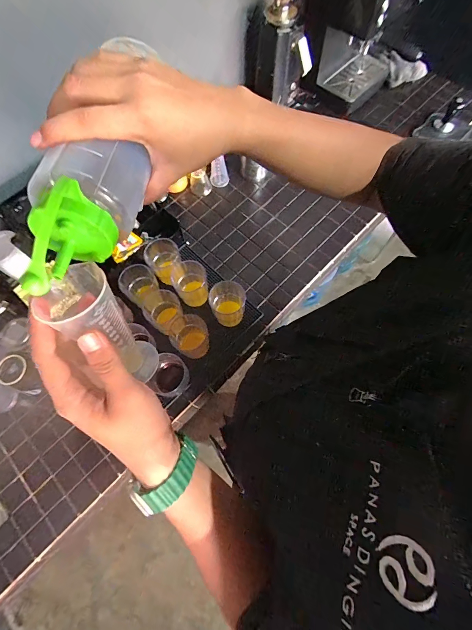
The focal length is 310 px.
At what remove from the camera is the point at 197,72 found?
0.958 metres

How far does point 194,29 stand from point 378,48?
0.607 meters

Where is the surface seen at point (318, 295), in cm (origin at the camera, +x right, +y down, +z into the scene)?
(43.5, -10.5, 165.6)

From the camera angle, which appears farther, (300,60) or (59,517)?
(300,60)

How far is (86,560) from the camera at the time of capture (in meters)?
1.351

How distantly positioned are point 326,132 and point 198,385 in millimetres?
580

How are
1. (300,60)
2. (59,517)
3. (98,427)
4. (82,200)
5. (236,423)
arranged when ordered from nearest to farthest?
(82,200)
(98,427)
(236,423)
(59,517)
(300,60)

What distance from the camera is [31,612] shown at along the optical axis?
1.310 meters

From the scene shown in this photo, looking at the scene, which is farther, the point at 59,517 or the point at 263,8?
the point at 263,8

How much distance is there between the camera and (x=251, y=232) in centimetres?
87.0

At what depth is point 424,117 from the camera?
1.031 metres

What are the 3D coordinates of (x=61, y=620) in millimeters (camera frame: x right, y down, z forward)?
(-723, 1262, 1327)

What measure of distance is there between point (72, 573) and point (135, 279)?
138.0 centimetres

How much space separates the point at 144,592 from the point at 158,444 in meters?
1.564

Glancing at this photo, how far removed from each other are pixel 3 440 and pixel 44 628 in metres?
1.195

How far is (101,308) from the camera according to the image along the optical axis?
219 millimetres

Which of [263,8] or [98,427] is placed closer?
[98,427]

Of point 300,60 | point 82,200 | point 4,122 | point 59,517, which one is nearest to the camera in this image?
point 82,200

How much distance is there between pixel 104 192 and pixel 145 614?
1.769 meters

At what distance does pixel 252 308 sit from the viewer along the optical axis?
0.784 metres

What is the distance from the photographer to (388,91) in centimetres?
105.1

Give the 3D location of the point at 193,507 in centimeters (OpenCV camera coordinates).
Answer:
(-4.0, 17.9, 29.7)

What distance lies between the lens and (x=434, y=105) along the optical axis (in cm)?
101.7
